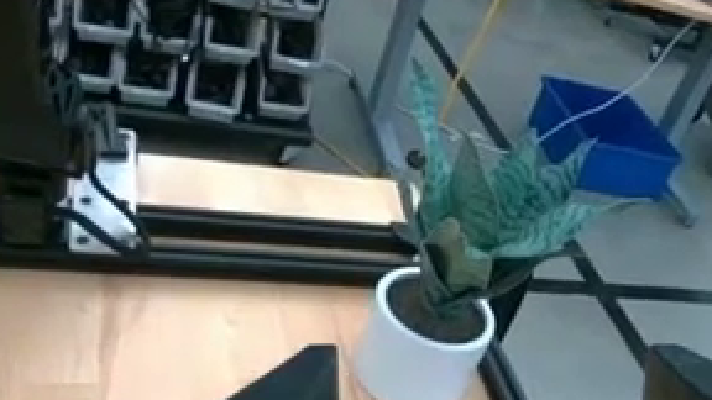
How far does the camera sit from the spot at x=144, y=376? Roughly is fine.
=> Approximately 0.57 m.
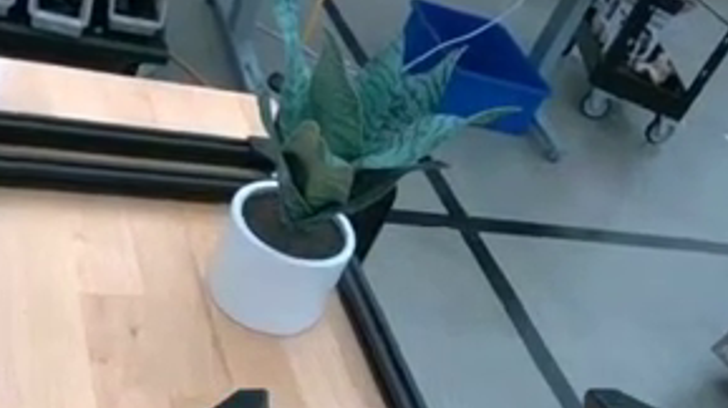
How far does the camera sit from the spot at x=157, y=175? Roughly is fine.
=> Approximately 0.67 m.
